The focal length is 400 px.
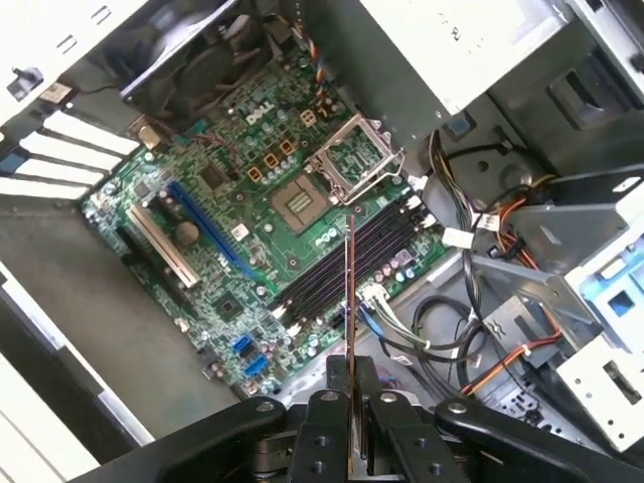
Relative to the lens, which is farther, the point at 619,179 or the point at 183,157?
the point at 183,157

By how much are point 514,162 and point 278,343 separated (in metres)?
0.272

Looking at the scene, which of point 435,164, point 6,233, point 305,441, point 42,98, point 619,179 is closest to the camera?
point 305,441

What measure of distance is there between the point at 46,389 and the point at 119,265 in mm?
164

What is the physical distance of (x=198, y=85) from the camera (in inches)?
10.21

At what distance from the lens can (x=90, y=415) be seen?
0.210 meters

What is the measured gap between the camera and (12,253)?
0.257m

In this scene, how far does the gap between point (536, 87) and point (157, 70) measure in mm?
266

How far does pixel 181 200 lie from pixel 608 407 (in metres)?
0.337

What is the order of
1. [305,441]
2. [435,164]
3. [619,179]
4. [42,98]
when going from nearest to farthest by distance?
[305,441], [42,98], [619,179], [435,164]

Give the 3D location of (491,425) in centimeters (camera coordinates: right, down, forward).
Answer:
(4.2, 4.5, 9.8)

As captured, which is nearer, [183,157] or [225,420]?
[225,420]

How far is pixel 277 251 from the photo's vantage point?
359 mm

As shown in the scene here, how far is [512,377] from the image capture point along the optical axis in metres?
0.380

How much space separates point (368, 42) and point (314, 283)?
0.198m

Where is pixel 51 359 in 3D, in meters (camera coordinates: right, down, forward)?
(-0.143, 0.060, 0.208)

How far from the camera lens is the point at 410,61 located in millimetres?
209

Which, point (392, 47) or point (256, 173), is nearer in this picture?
point (392, 47)

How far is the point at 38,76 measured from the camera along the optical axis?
19.5cm

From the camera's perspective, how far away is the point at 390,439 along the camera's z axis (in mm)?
90

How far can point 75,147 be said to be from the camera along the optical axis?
28.4 cm

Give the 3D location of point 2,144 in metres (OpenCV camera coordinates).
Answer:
(-0.180, -0.057, 0.222)

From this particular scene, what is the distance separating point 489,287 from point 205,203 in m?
0.271
